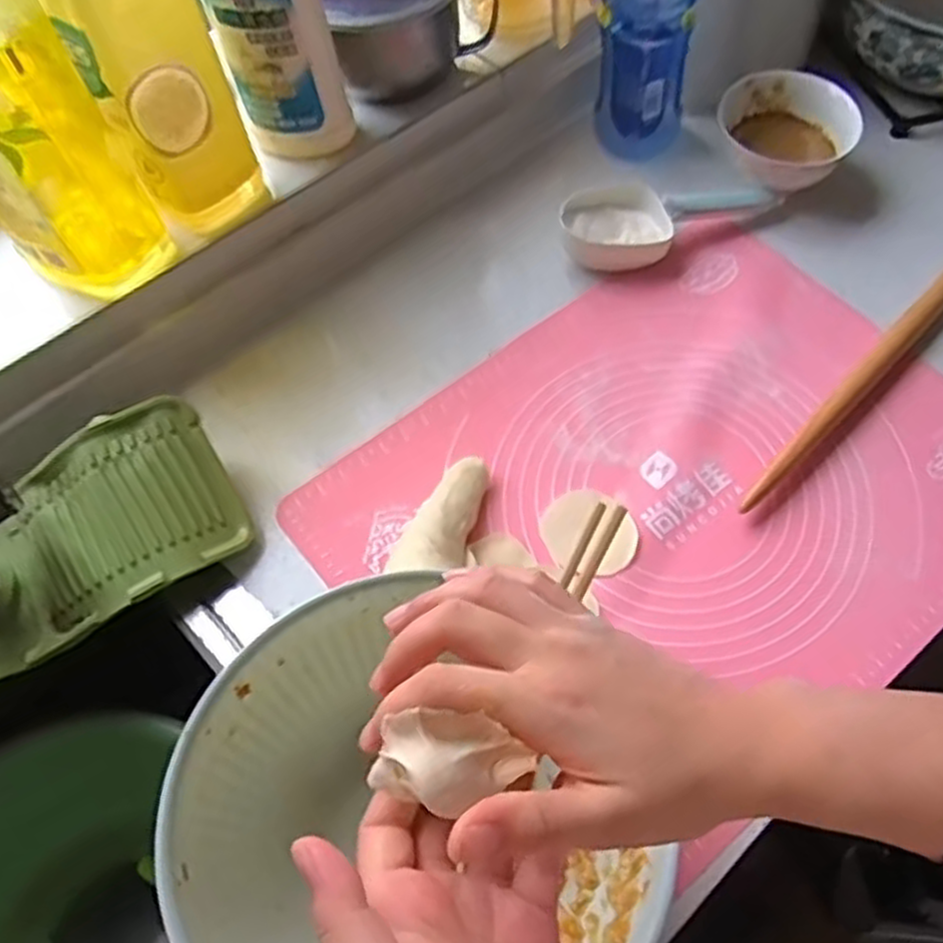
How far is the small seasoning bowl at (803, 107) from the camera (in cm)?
74.5
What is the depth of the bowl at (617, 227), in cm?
70.6
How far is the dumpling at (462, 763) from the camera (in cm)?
28.3
